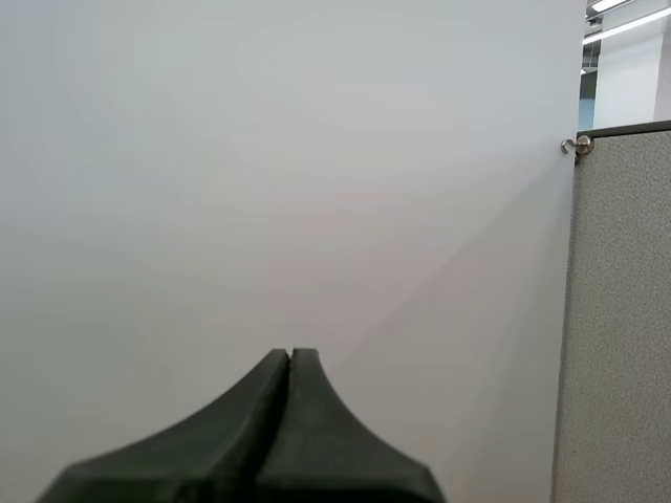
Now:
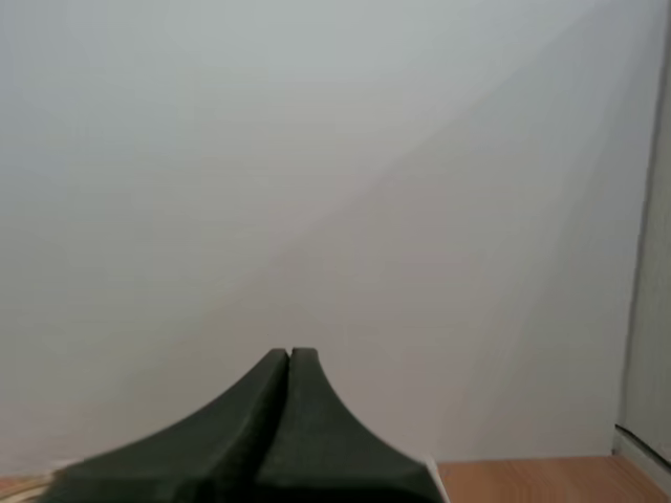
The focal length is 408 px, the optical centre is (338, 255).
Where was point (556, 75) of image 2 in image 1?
[479, 263]
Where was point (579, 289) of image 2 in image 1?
[511, 450]
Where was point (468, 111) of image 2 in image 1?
[395, 313]
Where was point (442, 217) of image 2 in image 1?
[376, 419]
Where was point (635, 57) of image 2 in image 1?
[549, 233]
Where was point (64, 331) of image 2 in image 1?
out of view
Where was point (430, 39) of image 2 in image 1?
[349, 248]
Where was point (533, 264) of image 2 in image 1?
[468, 439]
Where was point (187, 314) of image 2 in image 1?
out of view
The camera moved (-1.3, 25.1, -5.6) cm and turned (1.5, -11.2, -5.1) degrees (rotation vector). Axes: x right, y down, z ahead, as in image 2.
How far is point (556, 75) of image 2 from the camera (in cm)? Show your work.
Same point in image 1: (479, 263)
Lens distortion: small
Corrected for the turn = (479, 263) rotated by (-1.5, 11.2, 5.1) degrees = (574, 292)
Shift in y = 292 − 75 = 217 px
Pixels from centre = 292 − 255 = 37 px
Depth = (focal length × move down − pixels from centre × move ahead) / shift = (408 × 25.1 − 37 × (-5.6)) / 217 = (10240.8 − (-207.2)) / 217 = 10448 / 217 = 48.1 cm
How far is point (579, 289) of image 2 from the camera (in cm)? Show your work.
Same point in image 1: (511, 450)
Lens distortion: small
Corrected for the turn = (511, 450) rotated by (-1.5, 11.2, 5.1) degrees = (596, 506)
Shift in y = 506 − 289 = 217 px
Pixels from centre = 506 − 255 = 251 px
Depth = (focal length × move down − pixels from centre × move ahead) / shift = (408 × 25.1 − 251 × (-5.6)) / 217 = (10240.8 − (-1405.6)) / 217 = 11646.4 / 217 = 53.7 cm
